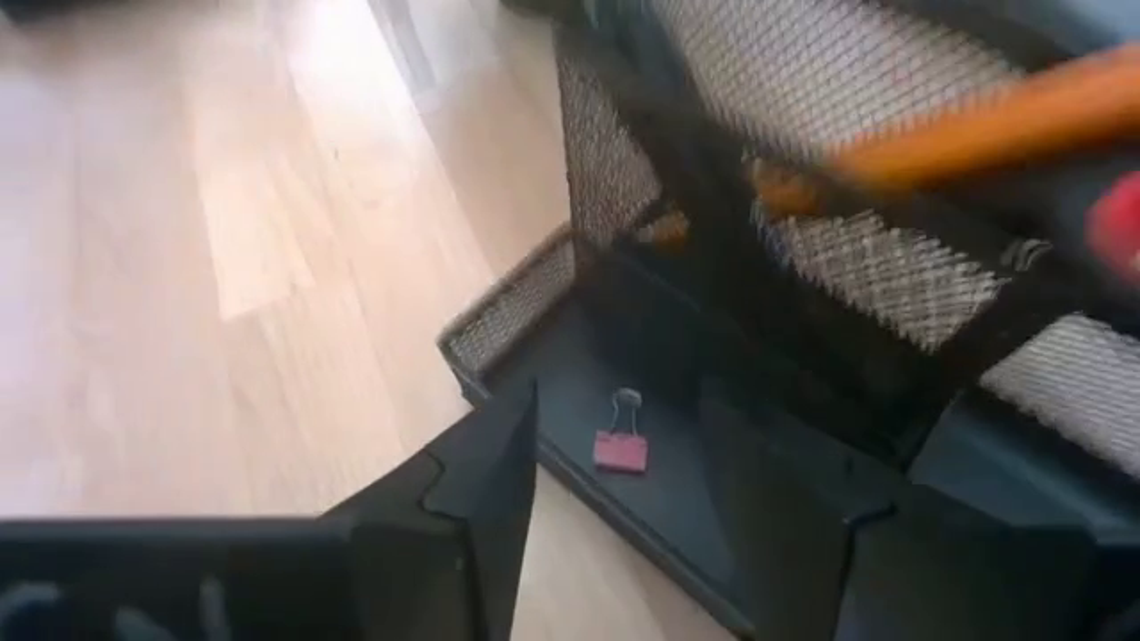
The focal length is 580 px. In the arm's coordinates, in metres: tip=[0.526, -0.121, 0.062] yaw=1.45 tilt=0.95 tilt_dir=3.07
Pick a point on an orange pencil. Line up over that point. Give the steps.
Orange pencil: at (998, 123)
Spot straight below the gripper: (622, 505)
Offset right in the picture ≈ 0.062 m
Offset up in the picture ≈ 0.032 m
Picture right, in the arm's axes = (cos(yaw), sin(yaw)) = (cos(1.45), sin(1.45)) = (0.121, 0.993)
Picture up, in the arm's axes = (-sin(yaw), cos(yaw)) = (-0.993, 0.121)
Move = offset right · picture right + offset up · picture up = 0.062 · (0.121, 0.993) + 0.032 · (-0.993, 0.121) = (-0.024, 0.065) m
New position = tip + move = (0.526, -0.121) + (-0.024, 0.065) = (0.502, -0.056) m
Distance to move = √((-0.024)² + 0.065²) = 0.069 m
Lined up before moving (within 0.02 m)? 0.069 ≥ 0.02, so no
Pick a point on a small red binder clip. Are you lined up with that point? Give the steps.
Small red binder clip: at (620, 444)
Spot straight below the gripper: (622, 505)
Offset right in the picture ≈ 0.001 m
Offset up in the picture ≈ 0.017 m
Picture right, in the arm's axes = (cos(yaw), sin(yaw)) = (cos(1.45), sin(1.45)) = (0.121, 0.993)
Picture up, in the arm's axes = (-sin(yaw), cos(yaw)) = (-0.993, 0.121)
Move = offset right · picture right + offset up · picture up = 0.001 · (0.121, 0.993) + 0.017 · (-0.993, 0.121) = (-0.017, 0.003) m
New position = tip + move = (0.526, -0.121) + (-0.017, 0.003) = (0.509, -0.118) m
Distance to move = √((-0.017)² + 0.003²) = 0.017 m
Lined up (within 0.02 m)? 0.017 < 0.02, so yes
